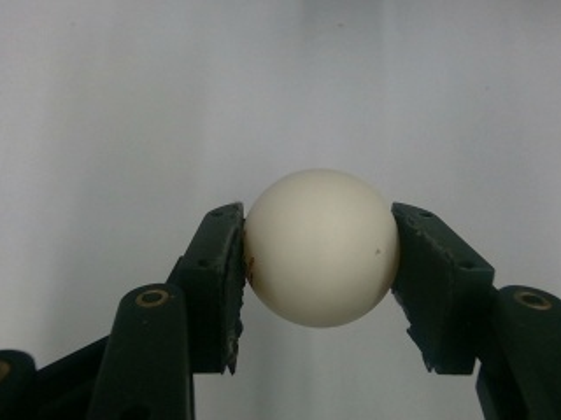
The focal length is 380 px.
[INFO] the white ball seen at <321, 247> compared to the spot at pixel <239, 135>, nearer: white ball seen at <321, 247>
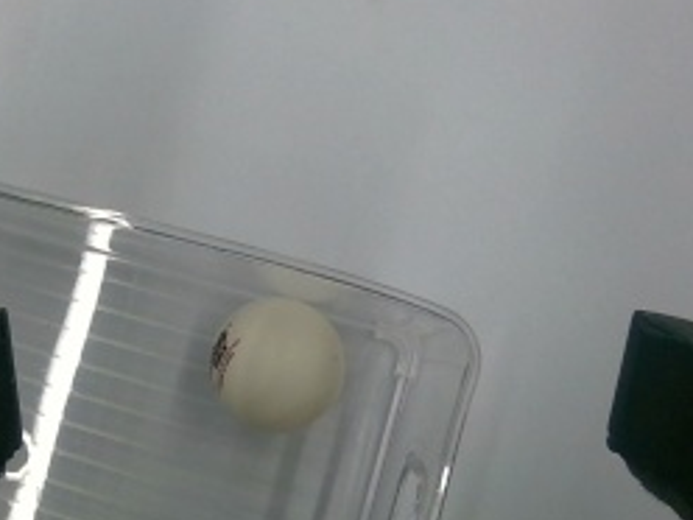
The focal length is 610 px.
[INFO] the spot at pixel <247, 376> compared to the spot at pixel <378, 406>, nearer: spot at pixel <247, 376>
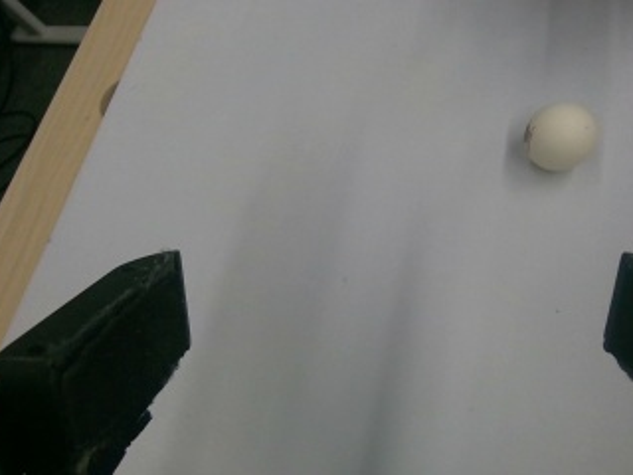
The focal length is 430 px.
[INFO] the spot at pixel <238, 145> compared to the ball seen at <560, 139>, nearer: ball seen at <560, 139>
